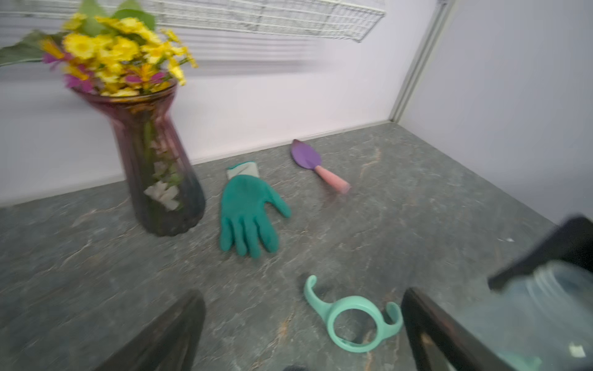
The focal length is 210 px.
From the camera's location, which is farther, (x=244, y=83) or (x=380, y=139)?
(x=380, y=139)

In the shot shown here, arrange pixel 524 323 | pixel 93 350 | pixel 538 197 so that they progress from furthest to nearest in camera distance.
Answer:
pixel 538 197
pixel 524 323
pixel 93 350

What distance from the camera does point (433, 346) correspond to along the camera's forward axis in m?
0.074

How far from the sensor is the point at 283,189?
0.450 m

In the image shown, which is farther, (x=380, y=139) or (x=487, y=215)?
(x=380, y=139)

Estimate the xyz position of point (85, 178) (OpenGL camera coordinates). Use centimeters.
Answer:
(-40.5, 0.8, -39.3)

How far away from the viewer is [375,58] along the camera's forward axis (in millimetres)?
628

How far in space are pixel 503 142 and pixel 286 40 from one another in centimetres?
64.2

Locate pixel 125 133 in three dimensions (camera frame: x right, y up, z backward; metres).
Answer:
(-0.201, 0.054, -0.240)

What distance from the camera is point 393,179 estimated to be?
539mm

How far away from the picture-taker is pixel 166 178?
0.286 metres

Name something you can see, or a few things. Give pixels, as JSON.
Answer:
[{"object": "mint two-handled ring", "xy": [323, 308]}]

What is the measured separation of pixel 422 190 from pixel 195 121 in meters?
0.556

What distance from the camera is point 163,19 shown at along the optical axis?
233mm

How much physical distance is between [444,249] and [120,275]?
0.542 meters

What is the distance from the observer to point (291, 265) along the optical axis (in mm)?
333

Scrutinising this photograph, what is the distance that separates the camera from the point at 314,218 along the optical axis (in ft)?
1.338

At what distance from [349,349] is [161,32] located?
405 mm
